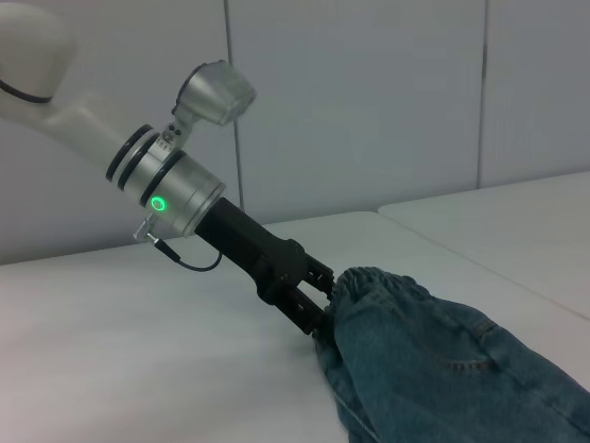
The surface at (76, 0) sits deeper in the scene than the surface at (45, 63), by 11.4 in.
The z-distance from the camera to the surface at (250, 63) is 33.2 in.
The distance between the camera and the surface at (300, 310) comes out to 20.9 in.
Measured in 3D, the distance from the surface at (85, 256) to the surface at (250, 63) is 13.0 in.
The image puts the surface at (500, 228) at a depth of 33.1 in.
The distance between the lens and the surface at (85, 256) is 32.4 in.
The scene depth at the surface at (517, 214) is 35.4 in.
